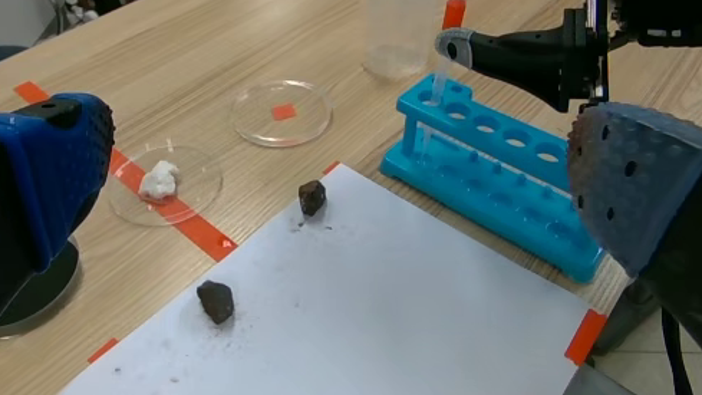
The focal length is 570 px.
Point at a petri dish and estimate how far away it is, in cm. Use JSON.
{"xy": [282, 114], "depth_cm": 51.8}
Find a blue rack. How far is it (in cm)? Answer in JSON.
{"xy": [503, 180], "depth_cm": 41.7}
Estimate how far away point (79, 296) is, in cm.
37.3
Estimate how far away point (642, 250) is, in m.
0.088
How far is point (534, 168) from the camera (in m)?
0.350
